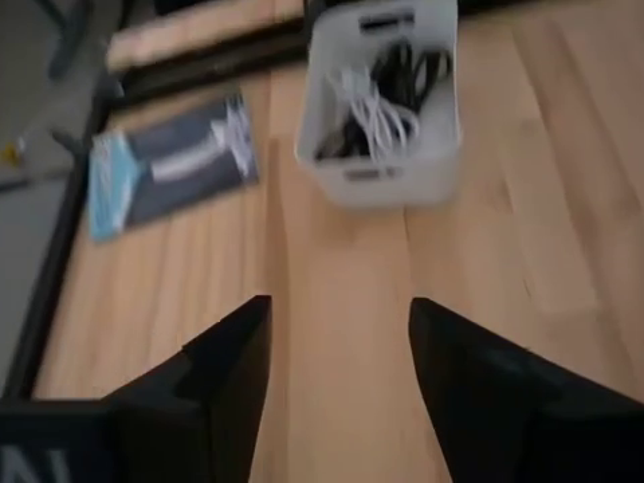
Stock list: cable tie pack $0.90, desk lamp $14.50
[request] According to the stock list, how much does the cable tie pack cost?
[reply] The cable tie pack costs $0.90.
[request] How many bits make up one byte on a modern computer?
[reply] Eight bits
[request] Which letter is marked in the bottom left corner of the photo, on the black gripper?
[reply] A pale letter N
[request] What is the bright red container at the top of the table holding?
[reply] The container isn't red but white, and it holds black and white cables.
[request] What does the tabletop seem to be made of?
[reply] It seems to be made of light-coloured wood.
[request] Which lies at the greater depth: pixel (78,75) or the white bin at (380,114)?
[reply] pixel (78,75)
